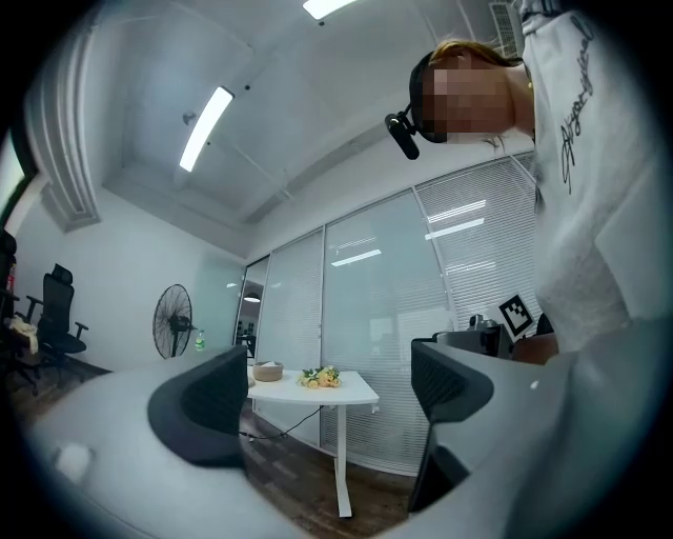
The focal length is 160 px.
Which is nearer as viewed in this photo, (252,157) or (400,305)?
(400,305)

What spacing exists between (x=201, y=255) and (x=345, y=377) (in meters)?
2.918

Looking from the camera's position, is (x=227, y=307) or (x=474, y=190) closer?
(x=474, y=190)

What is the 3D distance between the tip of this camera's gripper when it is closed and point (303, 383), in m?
0.849

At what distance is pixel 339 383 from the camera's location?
0.728 metres

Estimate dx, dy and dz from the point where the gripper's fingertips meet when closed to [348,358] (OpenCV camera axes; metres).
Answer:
(0.082, 0.674, 1.071)

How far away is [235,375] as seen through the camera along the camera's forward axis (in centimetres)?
6.1

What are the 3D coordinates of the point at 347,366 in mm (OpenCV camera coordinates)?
(81, 792, 1157)

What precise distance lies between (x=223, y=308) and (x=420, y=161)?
360.4 centimetres

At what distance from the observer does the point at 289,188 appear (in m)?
2.715

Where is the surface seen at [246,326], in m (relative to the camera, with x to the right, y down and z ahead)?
(-1.522, 0.975, 2.360)

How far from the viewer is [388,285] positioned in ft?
4.008

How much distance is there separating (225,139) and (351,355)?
3154mm

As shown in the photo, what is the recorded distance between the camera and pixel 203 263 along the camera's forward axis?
7.414ft

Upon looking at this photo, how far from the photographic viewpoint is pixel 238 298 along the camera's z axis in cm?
267.2

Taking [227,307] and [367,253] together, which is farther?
[227,307]

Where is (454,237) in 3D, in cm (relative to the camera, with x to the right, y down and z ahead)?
(89.5, -24.0, 103.8)

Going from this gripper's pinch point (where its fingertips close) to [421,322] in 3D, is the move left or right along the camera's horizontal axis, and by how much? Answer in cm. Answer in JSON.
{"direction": "right", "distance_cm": 56.8}

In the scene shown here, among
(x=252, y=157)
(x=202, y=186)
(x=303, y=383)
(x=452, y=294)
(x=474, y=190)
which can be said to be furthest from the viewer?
(x=202, y=186)

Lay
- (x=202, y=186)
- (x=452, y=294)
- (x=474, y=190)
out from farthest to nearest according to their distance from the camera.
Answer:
(x=202, y=186)
(x=474, y=190)
(x=452, y=294)

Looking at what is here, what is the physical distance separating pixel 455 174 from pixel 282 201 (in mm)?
2907

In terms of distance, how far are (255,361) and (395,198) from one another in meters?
2.620

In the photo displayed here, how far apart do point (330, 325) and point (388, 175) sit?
5.772 feet

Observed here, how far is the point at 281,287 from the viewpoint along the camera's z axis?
200.9 cm

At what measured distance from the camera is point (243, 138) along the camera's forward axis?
5.554ft

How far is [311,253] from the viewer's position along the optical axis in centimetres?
190.8

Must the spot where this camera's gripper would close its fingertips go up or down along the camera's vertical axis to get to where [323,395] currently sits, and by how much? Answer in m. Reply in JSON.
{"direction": "down", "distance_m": 0.521}
